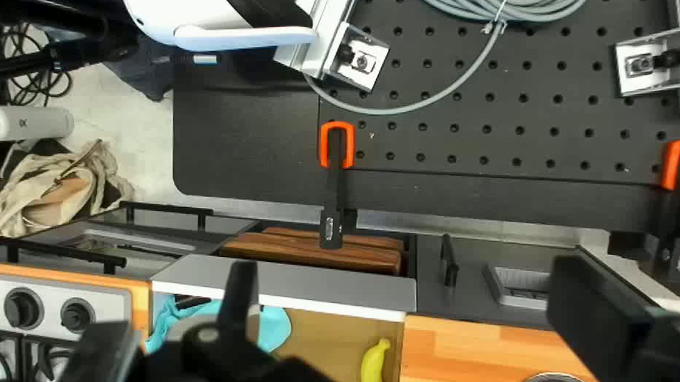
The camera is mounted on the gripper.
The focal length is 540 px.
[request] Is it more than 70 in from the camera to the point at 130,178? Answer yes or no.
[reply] No
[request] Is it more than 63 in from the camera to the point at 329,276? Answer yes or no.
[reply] No
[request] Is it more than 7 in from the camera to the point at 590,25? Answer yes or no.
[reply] Yes
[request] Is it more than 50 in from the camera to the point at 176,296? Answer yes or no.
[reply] No
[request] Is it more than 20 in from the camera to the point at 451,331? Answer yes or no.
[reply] Yes
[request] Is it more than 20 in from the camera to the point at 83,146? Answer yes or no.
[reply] Yes
